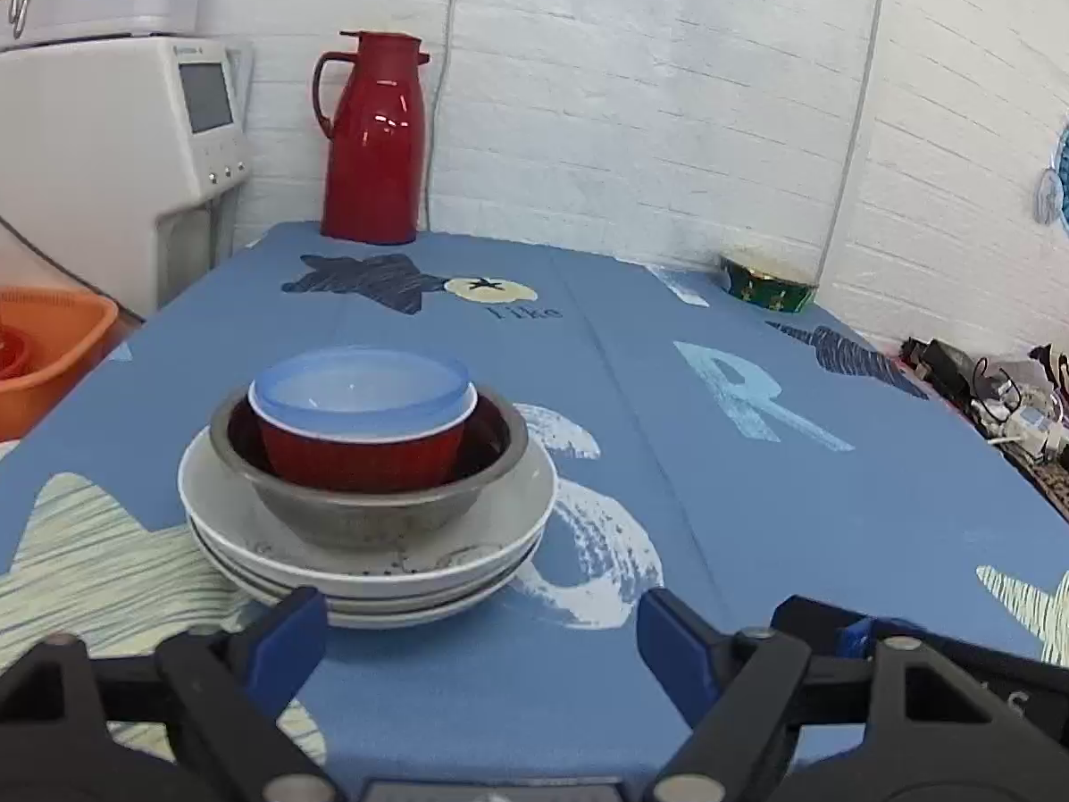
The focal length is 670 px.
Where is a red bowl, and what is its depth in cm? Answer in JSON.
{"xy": [359, 452], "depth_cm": 26.2}
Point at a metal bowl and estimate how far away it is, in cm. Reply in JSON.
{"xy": [371, 505], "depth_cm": 24.4}
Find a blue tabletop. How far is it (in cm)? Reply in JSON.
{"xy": [656, 380], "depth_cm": 57.4}
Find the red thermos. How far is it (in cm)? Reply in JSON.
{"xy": [375, 139], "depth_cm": 80.3}
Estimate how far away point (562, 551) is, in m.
0.348
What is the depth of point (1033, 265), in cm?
101.5
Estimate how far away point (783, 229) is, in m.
0.990
